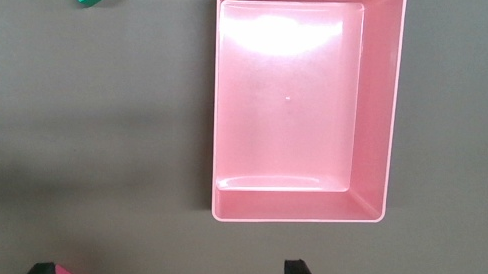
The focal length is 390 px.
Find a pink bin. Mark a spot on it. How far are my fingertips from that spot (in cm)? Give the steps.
Where the fingertips would meet: pixel (170, 266), depth ≈ 16.4 cm
Pink bin: pixel (308, 51), depth ≈ 59.5 cm
Ahead = object depth - fingertip depth = 59.5 - 16.4 = 43.1 cm
Right of the fingertips ≈ 18.4 cm
Down from the fingertips ≈ -17.4 cm
Straight-line distance = √(ahead² + right² + down²) = √(43.1² + 18.4² + (-17.4)²) = 50.0 cm
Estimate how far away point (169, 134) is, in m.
0.62
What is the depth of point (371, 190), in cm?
57.0
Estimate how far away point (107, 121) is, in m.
0.61
